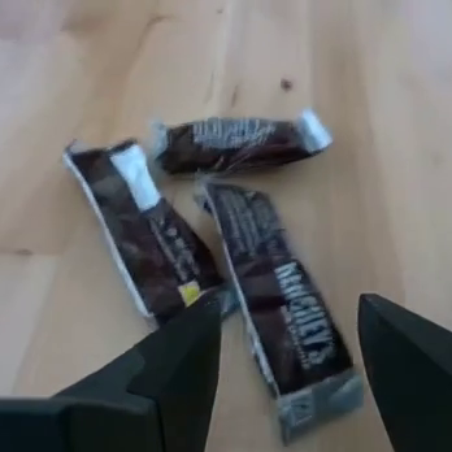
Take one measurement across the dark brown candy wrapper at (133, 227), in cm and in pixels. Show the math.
Actual span ≈ 2.4 cm
Endpoints: (106, 241), (172, 208)
Apparent span = √((172 - 106)² + (241 - 208)²) = 74 px
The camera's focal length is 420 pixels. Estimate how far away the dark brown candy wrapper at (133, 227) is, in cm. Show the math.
Distance = focal length × actual span / apparent span = 420 × 2.4 / 74 = 13.6 cm
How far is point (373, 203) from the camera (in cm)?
16.7
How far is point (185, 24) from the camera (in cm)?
23.1
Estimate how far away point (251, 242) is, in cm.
13.3
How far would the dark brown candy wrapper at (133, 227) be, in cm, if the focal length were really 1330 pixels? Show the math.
Distance = focal length × actual span / apparent span = 1330 × 2.4 / 74 = 43.1 cm
